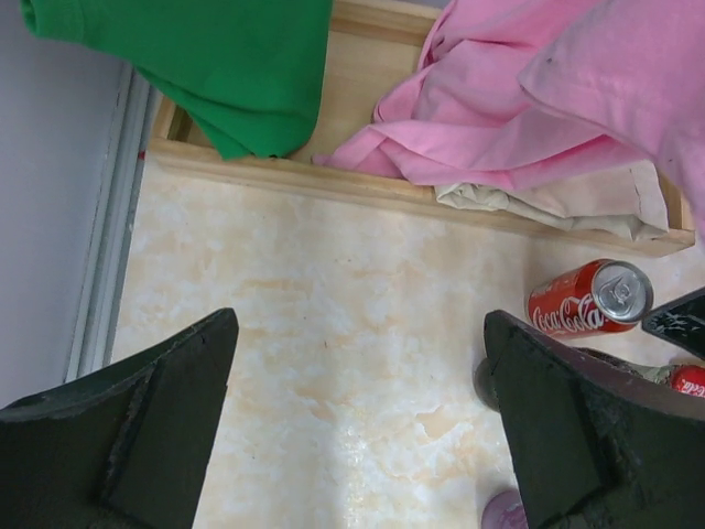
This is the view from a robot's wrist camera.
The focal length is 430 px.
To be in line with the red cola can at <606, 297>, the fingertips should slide 20.4 cm to the right.
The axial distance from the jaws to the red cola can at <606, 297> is 12.9 cm.
